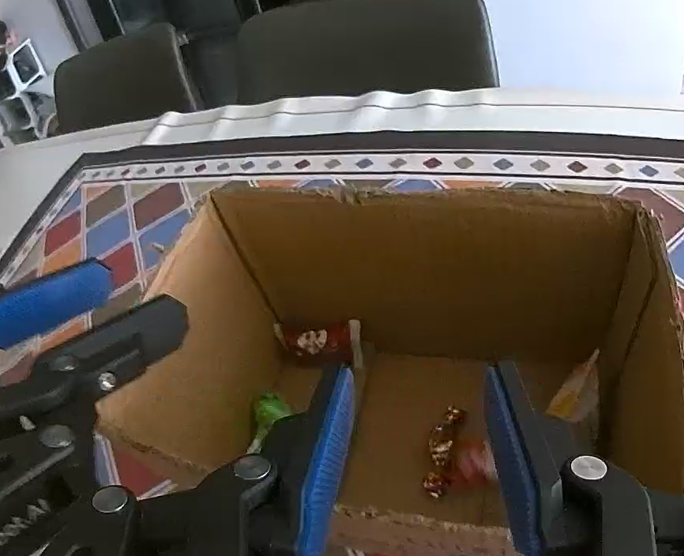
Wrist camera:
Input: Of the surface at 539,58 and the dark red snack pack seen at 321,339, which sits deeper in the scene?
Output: The surface at 539,58.
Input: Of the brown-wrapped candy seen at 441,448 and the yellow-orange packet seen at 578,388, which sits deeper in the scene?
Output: The brown-wrapped candy.
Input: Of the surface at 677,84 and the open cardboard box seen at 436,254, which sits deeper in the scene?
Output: The surface at 677,84.
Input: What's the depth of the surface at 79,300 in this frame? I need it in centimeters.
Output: 16.1 centimeters.
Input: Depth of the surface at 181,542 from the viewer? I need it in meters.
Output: 0.072 meters.
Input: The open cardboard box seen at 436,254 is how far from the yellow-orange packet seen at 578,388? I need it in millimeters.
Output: 104 millimeters.
